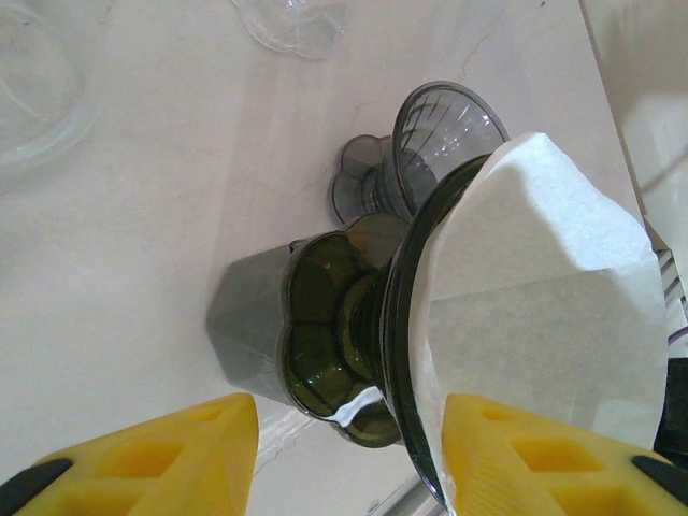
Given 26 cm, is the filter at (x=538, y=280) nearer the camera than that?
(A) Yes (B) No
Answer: (A) Yes
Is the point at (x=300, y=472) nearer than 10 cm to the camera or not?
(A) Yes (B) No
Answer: (B) No
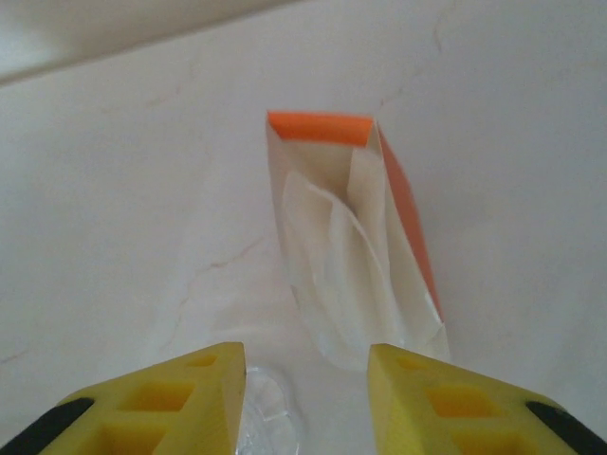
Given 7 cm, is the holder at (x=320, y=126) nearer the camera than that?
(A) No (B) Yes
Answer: (A) No
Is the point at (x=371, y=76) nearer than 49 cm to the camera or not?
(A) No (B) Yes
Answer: (B) Yes
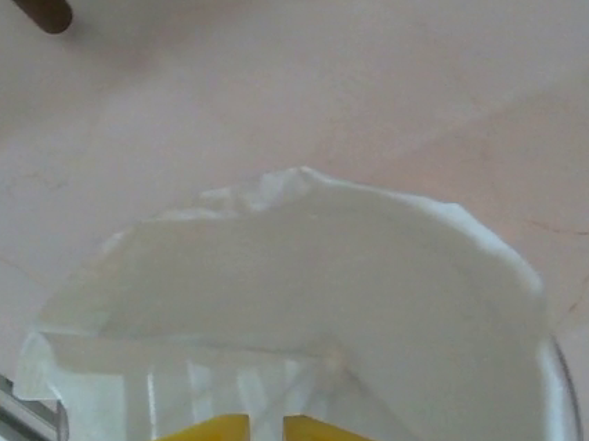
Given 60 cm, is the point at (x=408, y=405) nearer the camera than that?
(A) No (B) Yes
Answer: (B) Yes
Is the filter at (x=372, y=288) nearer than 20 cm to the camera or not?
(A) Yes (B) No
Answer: (B) No
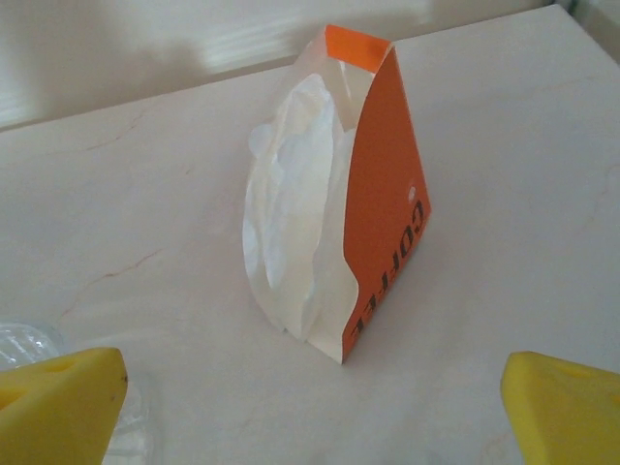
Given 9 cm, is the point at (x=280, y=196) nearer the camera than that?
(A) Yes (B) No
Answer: (B) No
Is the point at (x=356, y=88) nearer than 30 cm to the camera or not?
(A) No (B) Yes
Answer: (B) Yes
